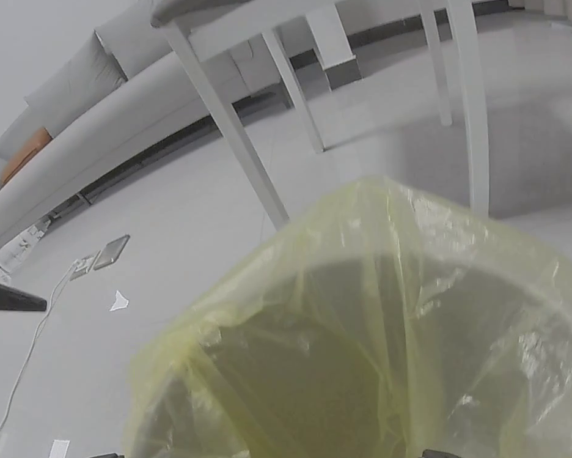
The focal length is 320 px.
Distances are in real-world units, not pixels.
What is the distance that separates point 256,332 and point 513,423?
134mm

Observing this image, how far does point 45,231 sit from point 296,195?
2.081 m

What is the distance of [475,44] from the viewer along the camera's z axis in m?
0.323

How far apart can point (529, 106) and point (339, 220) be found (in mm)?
830

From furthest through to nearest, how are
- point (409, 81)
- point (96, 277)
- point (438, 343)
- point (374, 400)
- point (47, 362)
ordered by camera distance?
point (409, 81) → point (96, 277) → point (47, 362) → point (374, 400) → point (438, 343)

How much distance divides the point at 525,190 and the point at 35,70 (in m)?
2.687

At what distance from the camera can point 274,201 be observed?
55.2 cm

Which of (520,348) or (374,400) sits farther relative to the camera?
(374,400)

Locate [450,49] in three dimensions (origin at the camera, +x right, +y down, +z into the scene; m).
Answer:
(0.690, -0.782, 1.217)

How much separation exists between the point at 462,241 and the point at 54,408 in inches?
31.59

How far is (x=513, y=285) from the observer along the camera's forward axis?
11.8cm

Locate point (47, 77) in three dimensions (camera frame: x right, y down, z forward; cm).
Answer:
(-156.7, -111.3, 177.0)

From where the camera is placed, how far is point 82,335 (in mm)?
688

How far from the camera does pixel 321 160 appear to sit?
835mm

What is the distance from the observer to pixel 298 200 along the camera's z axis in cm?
73.0

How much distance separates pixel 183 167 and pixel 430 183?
103.2cm

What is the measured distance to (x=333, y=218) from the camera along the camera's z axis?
17.2cm

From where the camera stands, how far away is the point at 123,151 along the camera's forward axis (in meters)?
1.410

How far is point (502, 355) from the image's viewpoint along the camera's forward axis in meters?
0.113

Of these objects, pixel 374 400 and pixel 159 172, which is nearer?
pixel 374 400

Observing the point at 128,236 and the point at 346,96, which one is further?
the point at 346,96

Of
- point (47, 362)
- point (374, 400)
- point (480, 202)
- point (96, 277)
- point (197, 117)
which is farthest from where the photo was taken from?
point (197, 117)

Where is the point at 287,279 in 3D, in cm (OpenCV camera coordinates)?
(0.1, 2.8, 17.3)
